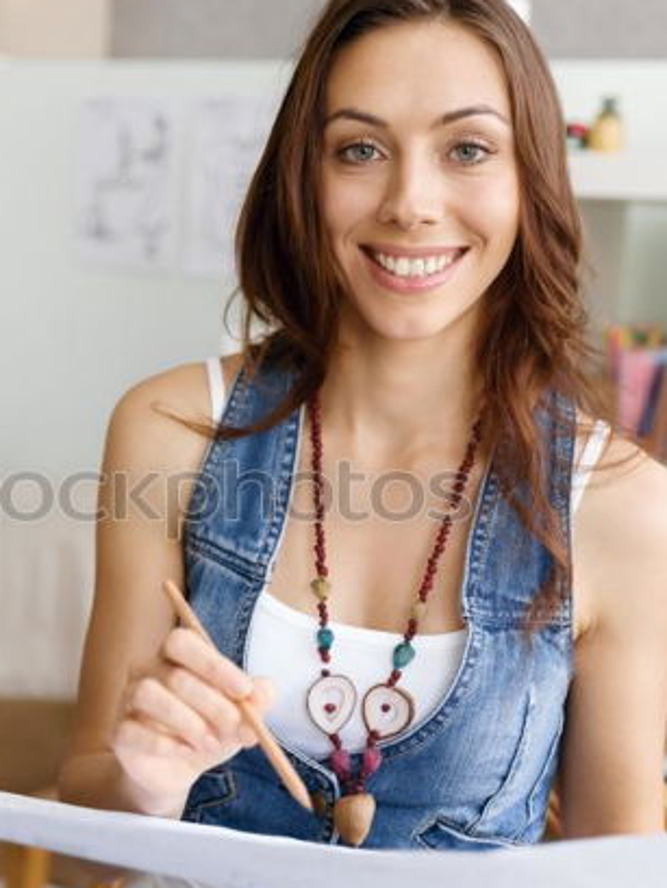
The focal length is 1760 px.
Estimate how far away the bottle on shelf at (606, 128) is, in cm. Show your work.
Endpoints: (606, 96), (606, 153)
Physical size ≈ 8.2 cm
Apparent size = 153 − 96 = 57 px
Depth = focal length × physical size / apparent size = 1760 × 8.2 / 57 = 253.2 cm
